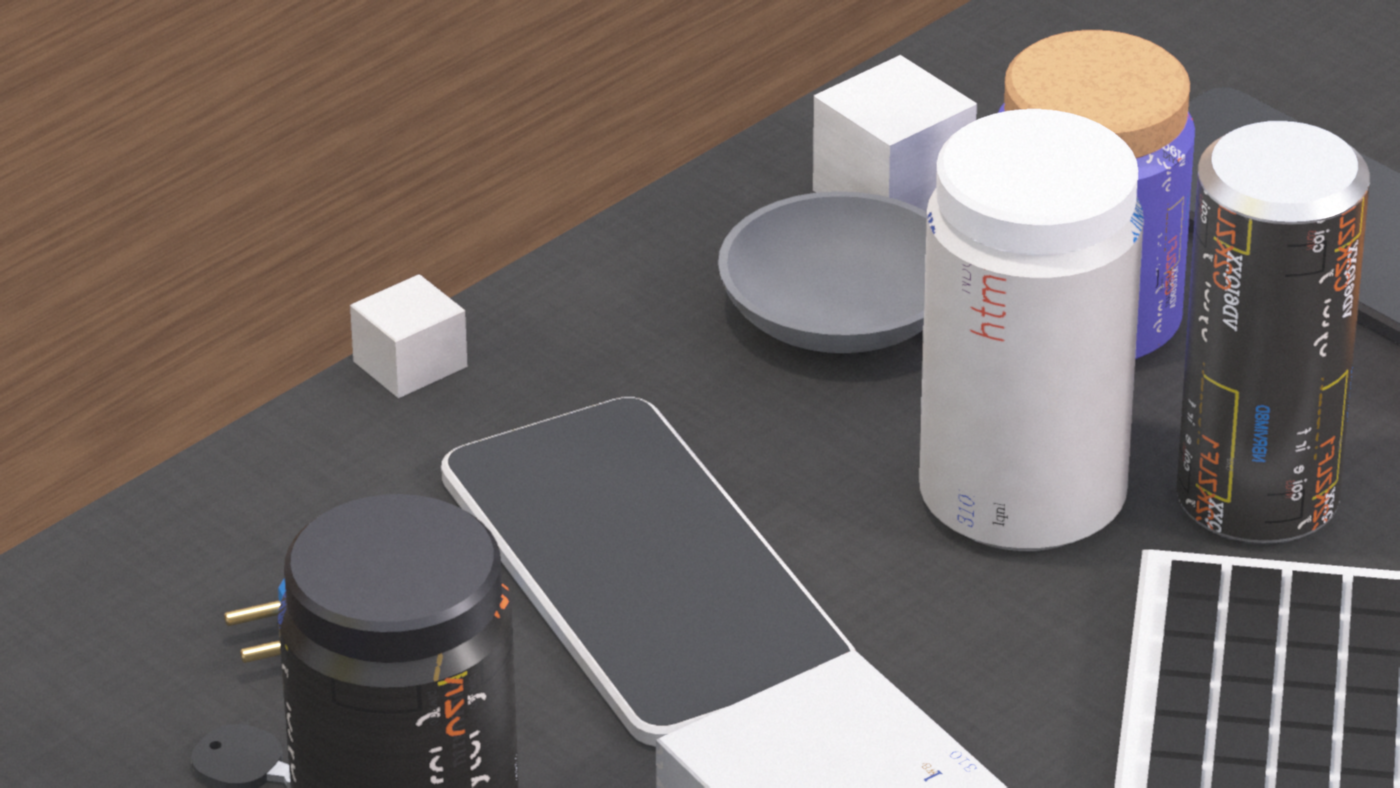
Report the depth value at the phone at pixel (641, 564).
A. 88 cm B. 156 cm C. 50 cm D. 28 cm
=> B
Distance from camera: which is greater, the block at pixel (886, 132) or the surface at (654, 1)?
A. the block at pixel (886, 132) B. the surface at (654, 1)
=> B
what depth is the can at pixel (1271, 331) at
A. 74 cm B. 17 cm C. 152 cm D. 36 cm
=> C
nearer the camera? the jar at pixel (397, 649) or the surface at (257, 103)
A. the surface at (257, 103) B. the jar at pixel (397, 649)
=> B
